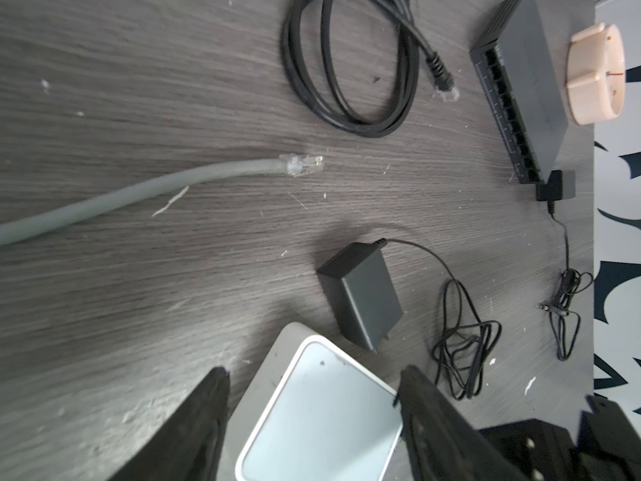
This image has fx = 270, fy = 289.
### If every pixel's x is replaced by image width minus x, does the switch then sit to the right or left of the black power adapter?
left

### Knock the switch into the black power adapter: which way does the black power adapter go on camera, left or right?
left

### If you rotated this photo by 180 degrees, would the switch be the higher of the two, compared with the black power adapter?
no

### By the rule that equal-sized things look smaller with distance, which of two equal-sized objects at these positions would seem largest, the black power adapter or the switch?
the black power adapter

